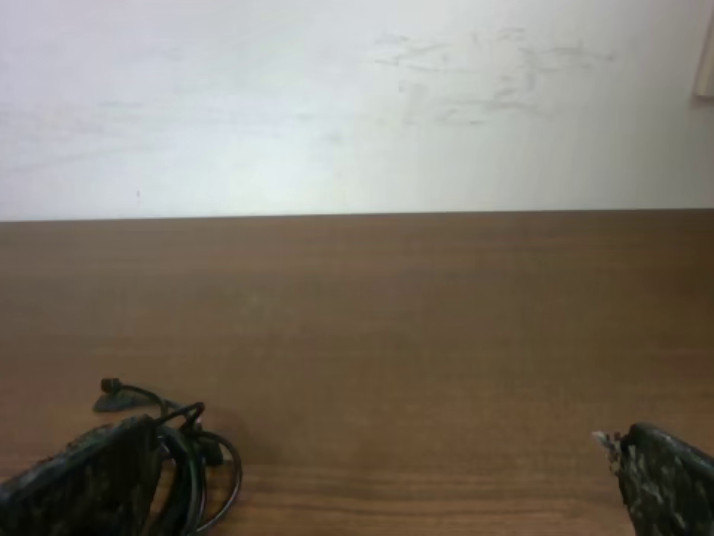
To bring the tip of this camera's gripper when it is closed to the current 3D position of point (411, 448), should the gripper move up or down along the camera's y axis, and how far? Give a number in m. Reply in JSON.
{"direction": "down", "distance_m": 0.079}

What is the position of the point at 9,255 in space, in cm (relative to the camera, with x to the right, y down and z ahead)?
(-40.2, -1.5, 59.1)

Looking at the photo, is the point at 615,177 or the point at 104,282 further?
the point at 615,177

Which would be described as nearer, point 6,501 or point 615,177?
point 6,501

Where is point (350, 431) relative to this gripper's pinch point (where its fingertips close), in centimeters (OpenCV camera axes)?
(-1.1, 7.2, 22.4)

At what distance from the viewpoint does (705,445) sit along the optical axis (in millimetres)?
281

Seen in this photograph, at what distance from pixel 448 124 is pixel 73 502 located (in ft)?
1.823

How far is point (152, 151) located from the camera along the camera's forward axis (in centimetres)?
61.8

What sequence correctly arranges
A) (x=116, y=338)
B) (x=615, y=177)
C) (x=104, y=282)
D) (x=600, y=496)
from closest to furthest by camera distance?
(x=600, y=496), (x=116, y=338), (x=104, y=282), (x=615, y=177)

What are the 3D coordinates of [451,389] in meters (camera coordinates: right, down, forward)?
(0.069, 0.087, 0.344)

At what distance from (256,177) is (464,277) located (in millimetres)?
302

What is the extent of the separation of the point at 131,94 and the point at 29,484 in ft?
1.999

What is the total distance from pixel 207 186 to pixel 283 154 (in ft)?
0.365

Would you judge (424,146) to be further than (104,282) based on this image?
Yes

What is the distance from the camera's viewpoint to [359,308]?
0.442 meters

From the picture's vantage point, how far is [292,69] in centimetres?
55.5

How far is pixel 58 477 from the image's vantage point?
0.232 ft

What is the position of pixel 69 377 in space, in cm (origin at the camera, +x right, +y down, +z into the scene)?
(-22.2, 8.5, 39.0)

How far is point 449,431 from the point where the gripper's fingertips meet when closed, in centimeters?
23.4

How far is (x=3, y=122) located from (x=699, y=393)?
778 millimetres

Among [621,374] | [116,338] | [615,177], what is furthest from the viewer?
[615,177]

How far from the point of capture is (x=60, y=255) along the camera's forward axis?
58.2 cm

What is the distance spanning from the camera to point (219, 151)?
60.9cm

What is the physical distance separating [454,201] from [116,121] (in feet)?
1.395

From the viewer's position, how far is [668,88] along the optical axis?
20.54 inches

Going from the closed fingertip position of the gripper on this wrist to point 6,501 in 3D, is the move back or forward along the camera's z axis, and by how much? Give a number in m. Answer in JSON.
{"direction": "back", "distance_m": 0.031}

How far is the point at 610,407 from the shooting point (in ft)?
1.035
